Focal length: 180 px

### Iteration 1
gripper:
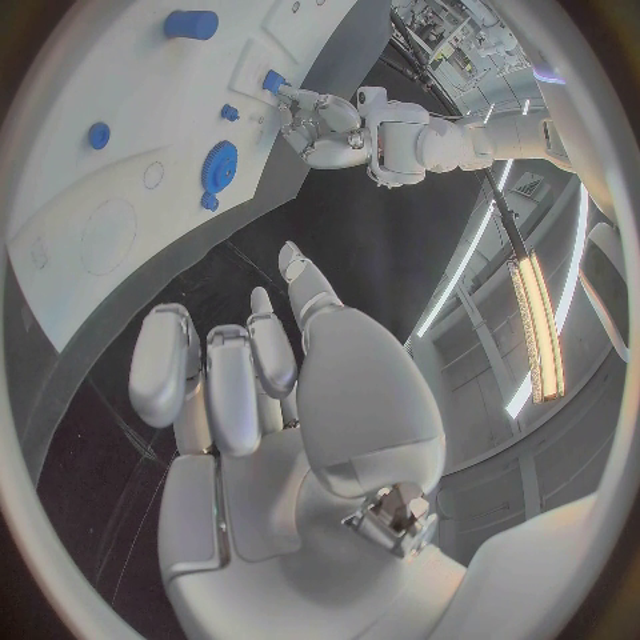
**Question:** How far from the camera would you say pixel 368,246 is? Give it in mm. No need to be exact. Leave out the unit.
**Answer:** 873


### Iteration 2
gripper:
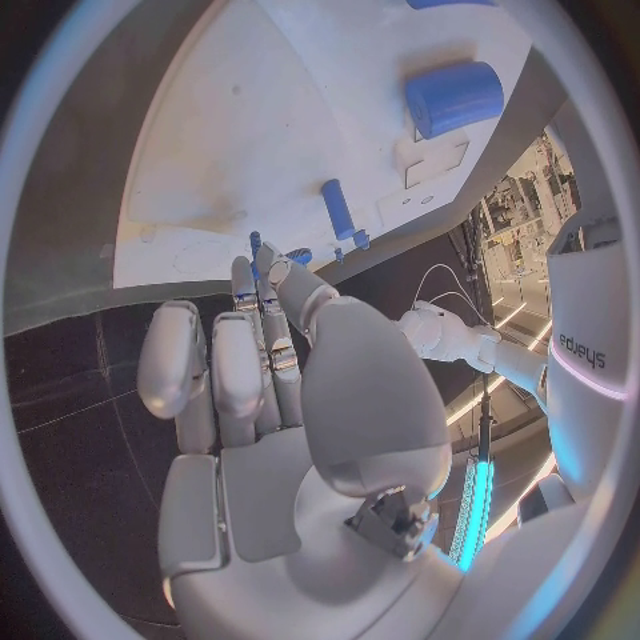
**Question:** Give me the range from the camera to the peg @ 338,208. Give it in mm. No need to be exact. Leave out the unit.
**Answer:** 128

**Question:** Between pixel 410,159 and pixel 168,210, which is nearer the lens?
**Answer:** pixel 168,210

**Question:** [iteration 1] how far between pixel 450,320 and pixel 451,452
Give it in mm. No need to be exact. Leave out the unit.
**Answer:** 1646

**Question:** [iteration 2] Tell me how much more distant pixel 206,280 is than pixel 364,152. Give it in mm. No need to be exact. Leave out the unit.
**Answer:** 114


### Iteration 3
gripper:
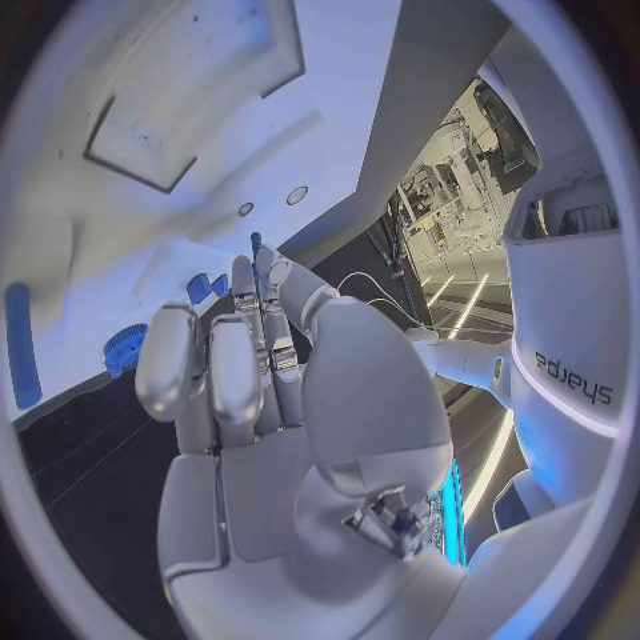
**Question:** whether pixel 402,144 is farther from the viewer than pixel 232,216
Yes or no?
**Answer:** yes


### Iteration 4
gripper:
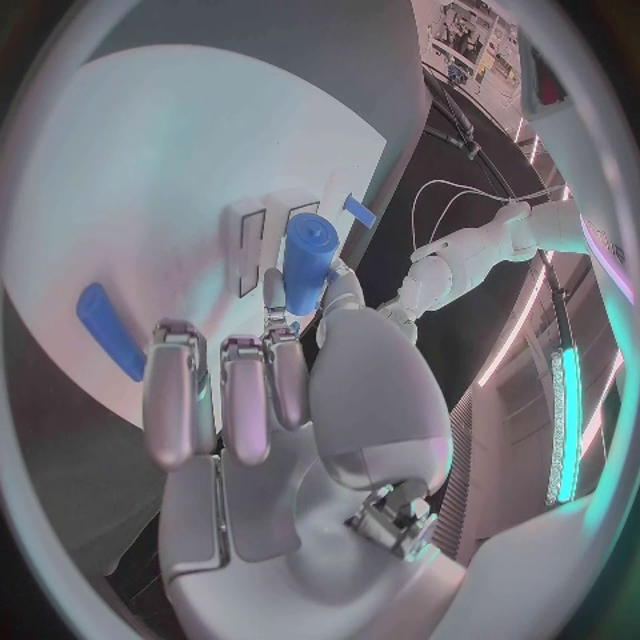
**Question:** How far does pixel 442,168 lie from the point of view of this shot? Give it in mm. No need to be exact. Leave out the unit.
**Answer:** 450

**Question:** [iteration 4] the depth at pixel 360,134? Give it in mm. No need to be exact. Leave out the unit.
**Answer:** 154


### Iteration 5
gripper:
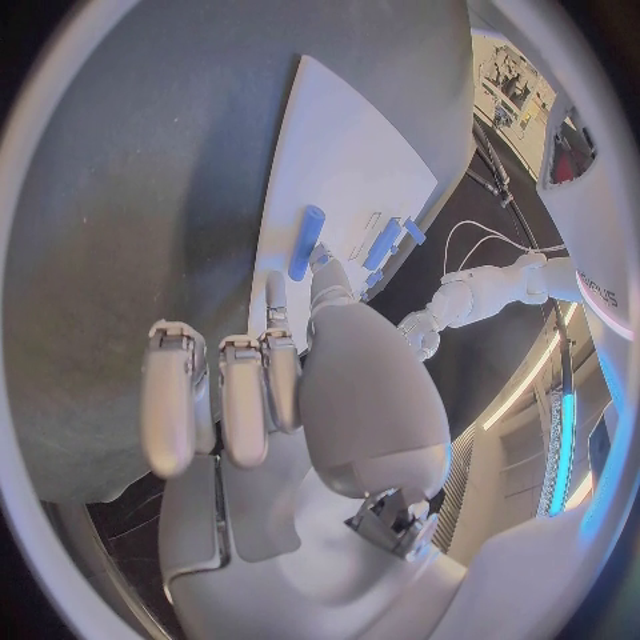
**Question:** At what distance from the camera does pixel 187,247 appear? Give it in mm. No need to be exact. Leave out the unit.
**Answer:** 72

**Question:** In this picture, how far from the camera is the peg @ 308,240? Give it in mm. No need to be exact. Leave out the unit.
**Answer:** 117

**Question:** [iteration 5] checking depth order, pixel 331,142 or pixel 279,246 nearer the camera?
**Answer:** pixel 331,142

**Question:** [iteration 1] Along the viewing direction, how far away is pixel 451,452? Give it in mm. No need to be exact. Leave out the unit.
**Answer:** 1532

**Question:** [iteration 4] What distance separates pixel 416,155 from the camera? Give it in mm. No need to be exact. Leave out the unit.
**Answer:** 473

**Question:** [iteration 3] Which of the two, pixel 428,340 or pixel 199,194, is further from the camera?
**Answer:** pixel 428,340

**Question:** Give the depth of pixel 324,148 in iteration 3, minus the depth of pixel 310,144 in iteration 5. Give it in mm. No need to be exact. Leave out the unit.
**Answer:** 35

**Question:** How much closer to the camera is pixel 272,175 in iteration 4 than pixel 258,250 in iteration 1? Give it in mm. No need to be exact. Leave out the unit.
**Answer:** 737

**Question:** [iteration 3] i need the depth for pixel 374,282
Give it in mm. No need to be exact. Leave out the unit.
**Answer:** 652

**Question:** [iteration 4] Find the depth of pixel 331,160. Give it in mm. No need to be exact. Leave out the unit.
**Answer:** 143

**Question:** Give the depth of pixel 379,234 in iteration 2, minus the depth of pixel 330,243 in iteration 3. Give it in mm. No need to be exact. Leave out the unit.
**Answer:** -139

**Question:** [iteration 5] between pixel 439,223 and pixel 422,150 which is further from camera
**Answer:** pixel 439,223

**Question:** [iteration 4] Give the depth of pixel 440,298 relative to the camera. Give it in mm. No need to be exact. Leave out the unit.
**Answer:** 312

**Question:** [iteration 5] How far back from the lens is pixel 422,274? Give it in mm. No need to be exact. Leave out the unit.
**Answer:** 706

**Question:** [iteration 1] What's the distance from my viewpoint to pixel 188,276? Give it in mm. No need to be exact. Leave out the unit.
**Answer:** 599

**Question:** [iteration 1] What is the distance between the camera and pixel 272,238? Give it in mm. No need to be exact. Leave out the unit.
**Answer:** 828

